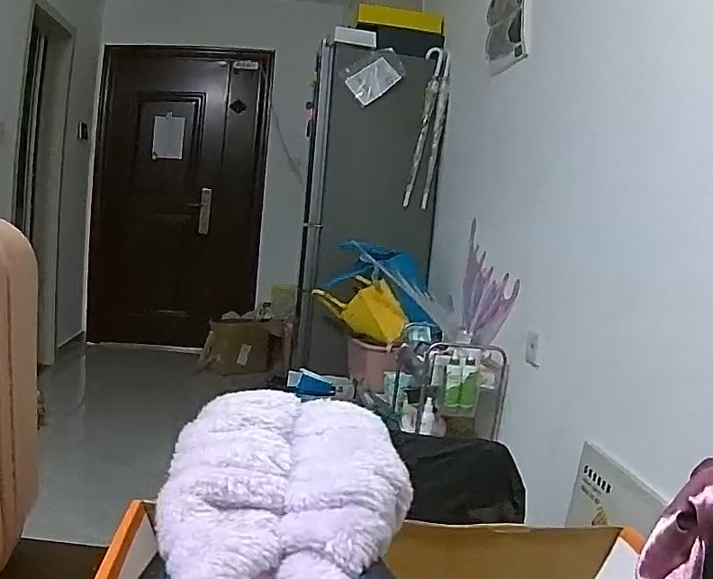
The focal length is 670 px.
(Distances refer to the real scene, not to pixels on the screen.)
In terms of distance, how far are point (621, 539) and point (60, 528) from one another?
1908 millimetres

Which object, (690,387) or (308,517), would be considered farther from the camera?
(690,387)

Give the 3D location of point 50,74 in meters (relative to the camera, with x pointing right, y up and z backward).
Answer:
(-1.716, 1.314, -3.507)

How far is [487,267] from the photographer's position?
2.231 m

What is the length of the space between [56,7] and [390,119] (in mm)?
1978

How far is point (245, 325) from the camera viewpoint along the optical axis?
13.471 ft

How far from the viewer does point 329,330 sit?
2917mm

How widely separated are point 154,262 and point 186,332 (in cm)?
54.6

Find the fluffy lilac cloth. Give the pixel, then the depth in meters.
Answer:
[276,559], 0.125 meters

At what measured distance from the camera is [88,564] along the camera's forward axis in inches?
16.03

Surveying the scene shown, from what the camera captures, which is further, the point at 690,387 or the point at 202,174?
the point at 202,174

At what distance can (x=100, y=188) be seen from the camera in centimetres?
440.2

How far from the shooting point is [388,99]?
2.880 meters

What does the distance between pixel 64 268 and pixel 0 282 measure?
3.996m

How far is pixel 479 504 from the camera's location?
108.9 centimetres

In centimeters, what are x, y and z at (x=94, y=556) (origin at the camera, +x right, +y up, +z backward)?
(-18.2, -18.4, -41.9)

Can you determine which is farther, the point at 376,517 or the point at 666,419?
the point at 666,419

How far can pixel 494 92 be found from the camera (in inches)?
88.72
